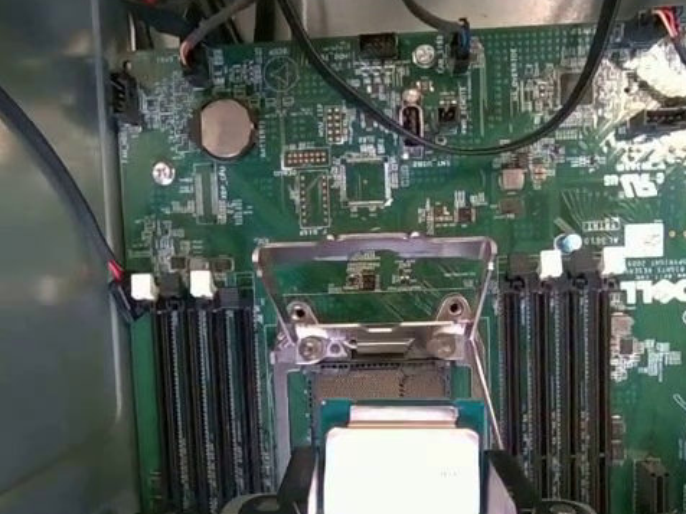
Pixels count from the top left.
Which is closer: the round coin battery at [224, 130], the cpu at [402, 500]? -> The cpu
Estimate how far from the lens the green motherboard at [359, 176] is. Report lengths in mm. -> 202 millimeters
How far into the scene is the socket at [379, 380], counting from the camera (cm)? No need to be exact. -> 20 centimeters
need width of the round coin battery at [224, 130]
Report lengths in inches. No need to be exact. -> 1 inch
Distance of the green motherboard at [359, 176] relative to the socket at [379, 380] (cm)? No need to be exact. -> 7 centimeters
